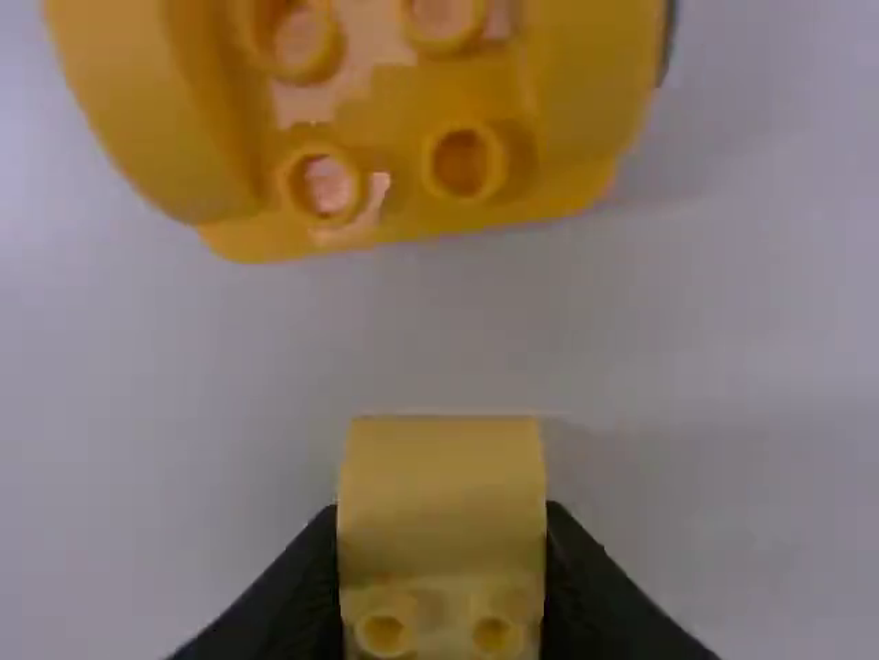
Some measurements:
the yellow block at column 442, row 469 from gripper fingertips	20mm.
